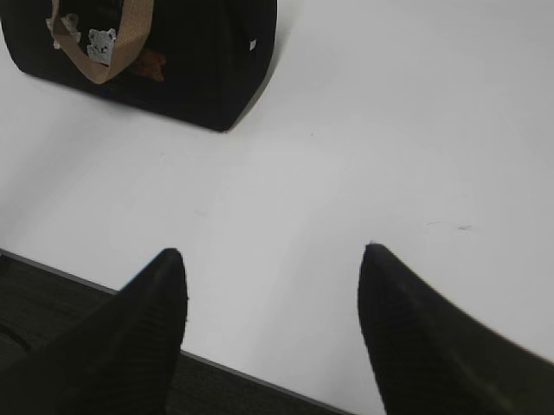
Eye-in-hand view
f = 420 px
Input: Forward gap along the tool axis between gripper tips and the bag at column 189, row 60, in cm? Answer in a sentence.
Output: Moving straight along its axis, the tool tip reaches the level of the bag after 30.6 cm.
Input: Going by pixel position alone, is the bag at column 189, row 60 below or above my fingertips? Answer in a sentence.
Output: The bag at column 189, row 60 appears above the fingertips in the camera image.
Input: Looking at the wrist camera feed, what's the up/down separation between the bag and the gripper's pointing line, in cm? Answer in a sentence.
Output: In the wrist camera image, the vertical offset of the bag from the gripper's pointing line is 2.1 cm up.
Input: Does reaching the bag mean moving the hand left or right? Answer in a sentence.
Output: Relative to the end effector, the bag falls on the left.
